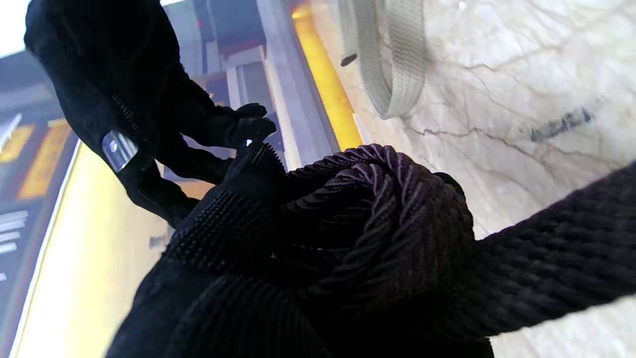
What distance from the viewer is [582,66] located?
0.428 feet

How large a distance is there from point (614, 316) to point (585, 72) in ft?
0.445

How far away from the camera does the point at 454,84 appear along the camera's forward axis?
0.763 ft

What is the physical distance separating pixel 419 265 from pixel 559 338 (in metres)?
0.215

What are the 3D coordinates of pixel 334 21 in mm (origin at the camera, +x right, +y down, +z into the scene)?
(48, -346, 563)

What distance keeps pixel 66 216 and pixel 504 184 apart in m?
0.691

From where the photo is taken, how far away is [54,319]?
0.415 m

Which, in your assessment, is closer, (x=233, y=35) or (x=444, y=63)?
(x=444, y=63)

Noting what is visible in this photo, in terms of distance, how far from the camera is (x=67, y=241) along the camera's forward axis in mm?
486

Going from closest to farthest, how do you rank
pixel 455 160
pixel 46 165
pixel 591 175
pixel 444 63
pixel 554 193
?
pixel 591 175 < pixel 554 193 < pixel 444 63 < pixel 455 160 < pixel 46 165

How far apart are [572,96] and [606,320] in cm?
13.2

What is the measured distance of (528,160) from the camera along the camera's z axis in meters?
0.180

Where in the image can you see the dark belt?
(392, 224)

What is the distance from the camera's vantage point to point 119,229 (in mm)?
491

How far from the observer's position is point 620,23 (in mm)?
110

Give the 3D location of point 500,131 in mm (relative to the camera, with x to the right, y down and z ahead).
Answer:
(138, -42, 198)

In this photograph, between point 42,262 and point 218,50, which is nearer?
point 42,262

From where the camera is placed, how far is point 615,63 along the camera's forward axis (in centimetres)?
11.7
